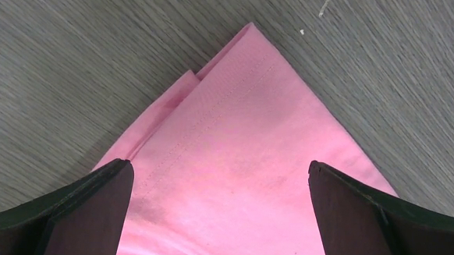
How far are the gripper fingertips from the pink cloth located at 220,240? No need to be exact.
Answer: roughly 9 centimeters
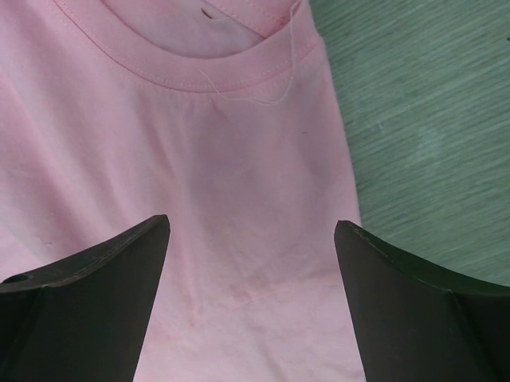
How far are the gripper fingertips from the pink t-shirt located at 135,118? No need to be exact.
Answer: roughly 9 centimeters
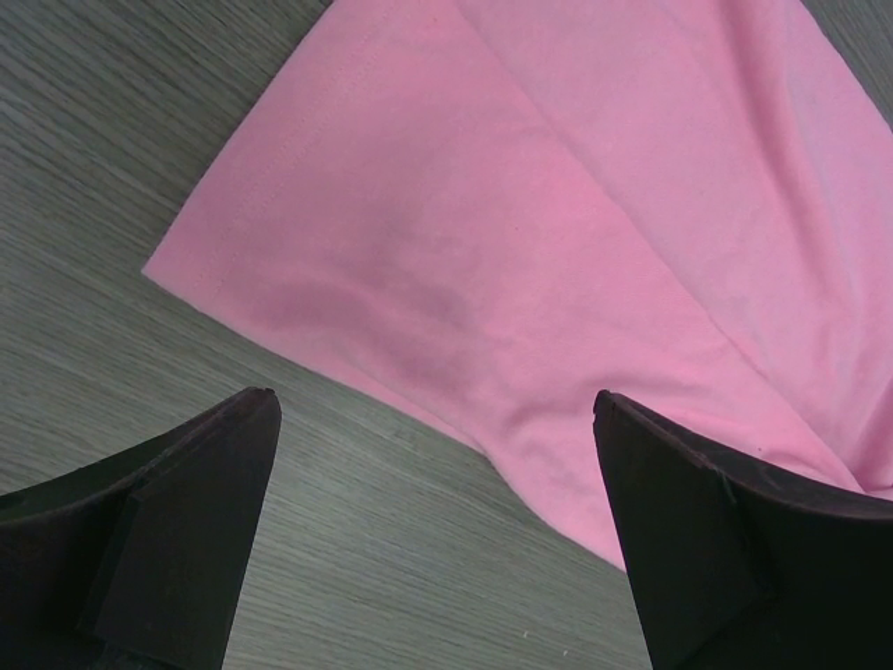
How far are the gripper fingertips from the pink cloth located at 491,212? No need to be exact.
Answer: roughly 11 centimeters
